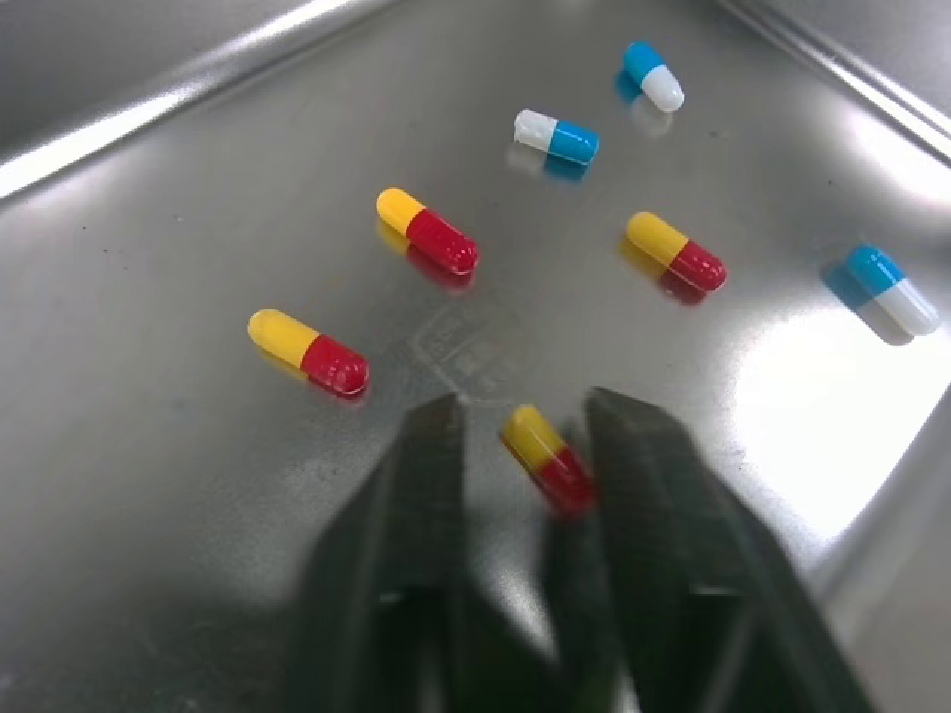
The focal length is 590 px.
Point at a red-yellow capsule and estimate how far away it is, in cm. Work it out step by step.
Position in the image: (335, 367)
Edge pixels: (250, 318), (366, 385)
Size in pixels = √((366 − 250)² + (385 − 318)²) = 134 px
Actual size ≈ 2.5 cm
Distance = focal length × actual size / size in pixels = 590 × 2.5 / 134 = 11.0 cm
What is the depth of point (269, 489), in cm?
9.8
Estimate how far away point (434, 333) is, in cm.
11.3
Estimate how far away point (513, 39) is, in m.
0.151
